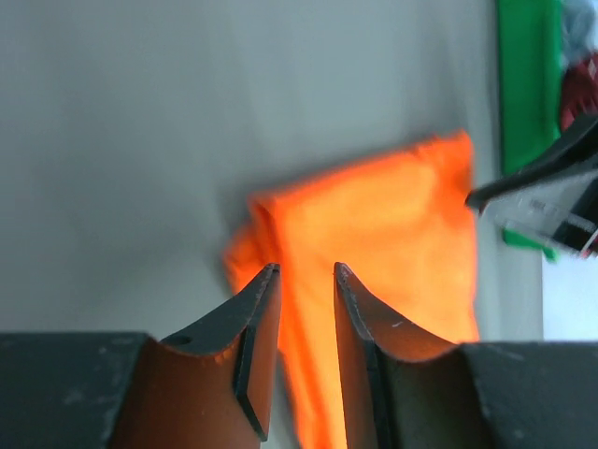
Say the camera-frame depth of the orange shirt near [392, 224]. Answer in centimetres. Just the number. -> 23.9
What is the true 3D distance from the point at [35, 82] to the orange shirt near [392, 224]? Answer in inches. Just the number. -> 7.7
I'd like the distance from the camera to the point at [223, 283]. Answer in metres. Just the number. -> 0.178
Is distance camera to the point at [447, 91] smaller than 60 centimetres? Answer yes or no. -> Yes.
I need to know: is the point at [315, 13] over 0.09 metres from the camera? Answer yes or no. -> Yes.
